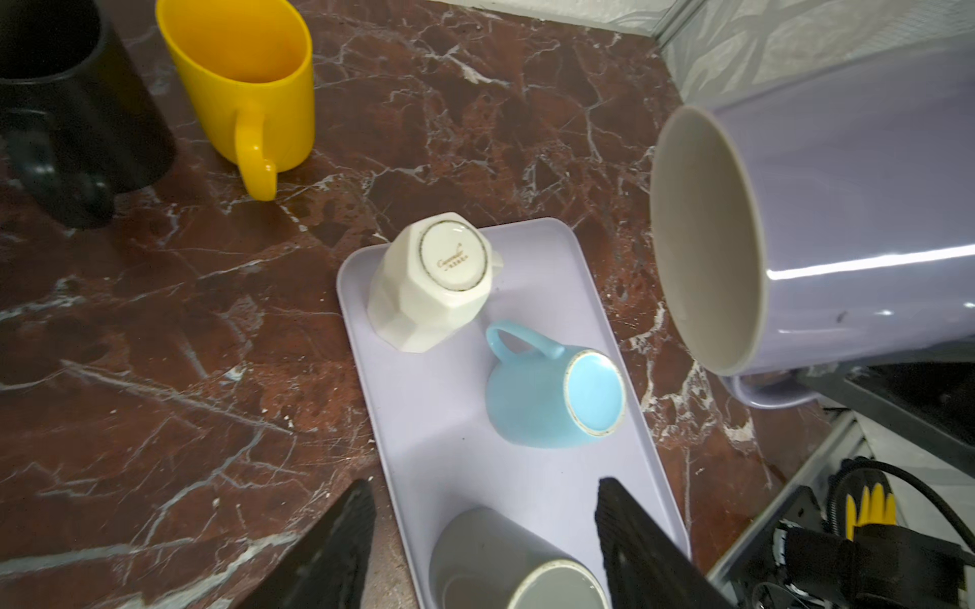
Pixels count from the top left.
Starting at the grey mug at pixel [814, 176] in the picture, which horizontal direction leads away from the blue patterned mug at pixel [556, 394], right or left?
right
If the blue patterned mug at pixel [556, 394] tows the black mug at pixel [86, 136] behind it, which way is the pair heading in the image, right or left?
right
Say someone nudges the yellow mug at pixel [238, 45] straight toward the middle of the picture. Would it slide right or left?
right
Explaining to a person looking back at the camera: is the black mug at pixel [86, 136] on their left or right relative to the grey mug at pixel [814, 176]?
right
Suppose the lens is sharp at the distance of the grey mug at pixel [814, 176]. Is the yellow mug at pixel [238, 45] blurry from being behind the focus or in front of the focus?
behind the focus
